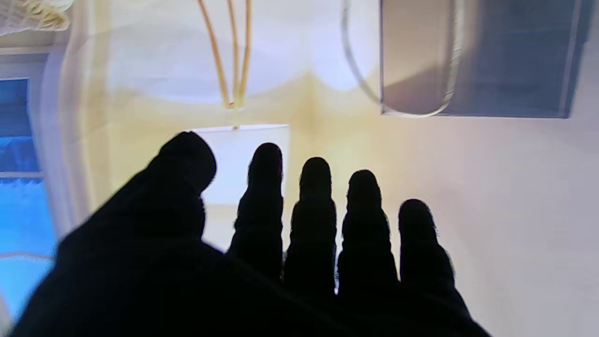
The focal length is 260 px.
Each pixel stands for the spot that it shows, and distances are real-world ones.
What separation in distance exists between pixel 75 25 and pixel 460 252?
1.020 meters

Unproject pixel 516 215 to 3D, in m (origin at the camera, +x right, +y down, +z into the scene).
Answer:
(0.440, 0.103, 0.520)

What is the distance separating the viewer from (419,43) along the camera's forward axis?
0.474 m

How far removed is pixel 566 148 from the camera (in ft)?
1.534

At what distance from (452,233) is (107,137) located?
31.57 inches

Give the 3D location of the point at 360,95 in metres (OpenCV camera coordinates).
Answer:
(0.119, -0.143, 0.525)

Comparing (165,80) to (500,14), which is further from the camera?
(165,80)

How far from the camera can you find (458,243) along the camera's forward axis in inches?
21.99

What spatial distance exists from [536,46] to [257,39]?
1.683ft

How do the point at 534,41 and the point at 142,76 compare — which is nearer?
the point at 534,41

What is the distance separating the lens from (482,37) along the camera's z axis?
0.448 m

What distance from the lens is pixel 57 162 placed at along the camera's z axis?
0.580 m

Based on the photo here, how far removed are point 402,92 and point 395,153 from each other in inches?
4.85

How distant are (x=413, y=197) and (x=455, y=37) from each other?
0.317 m

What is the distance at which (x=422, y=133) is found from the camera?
0.518 meters

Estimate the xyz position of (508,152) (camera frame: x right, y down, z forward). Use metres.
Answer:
(0.401, -0.023, 0.492)

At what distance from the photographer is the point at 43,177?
1.947 ft

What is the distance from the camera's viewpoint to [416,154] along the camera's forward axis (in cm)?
53.0

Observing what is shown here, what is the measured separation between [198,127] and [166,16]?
25.0 centimetres

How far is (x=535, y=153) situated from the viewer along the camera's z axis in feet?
1.582
